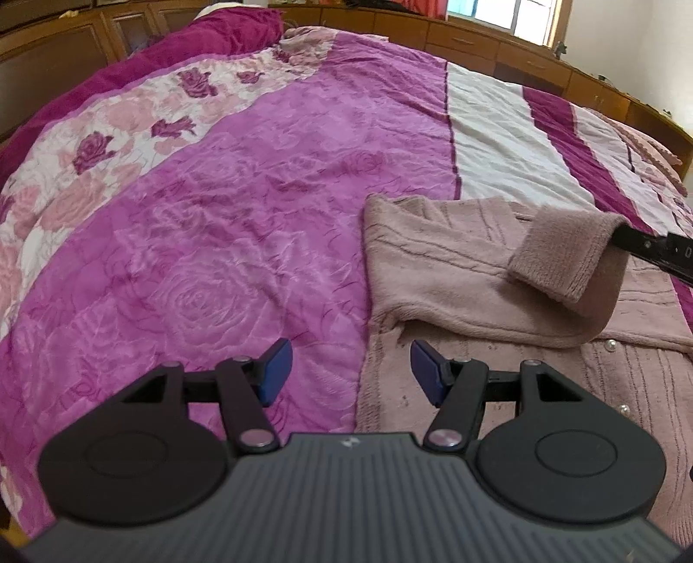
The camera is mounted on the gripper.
Okay, how far behind the point at (540, 189) does the point at (556, 105) sit (millimeters)?
Around 392 mm, I think.

What depth does the camera see the point at (121, 137) at (millimeters)?
The depth is 413 mm.

Where along the depth axis is the point at (291, 426), counting from the camera (millimeters)?
176 mm, roughly.

Work out how far the point at (289, 529) is from the point at (556, 105). [millimeters]
Roughly 1247 mm in a straight line.

Find the distance between the point at (387, 241) and the camera. [millimeters]
About 295 mm from the camera.

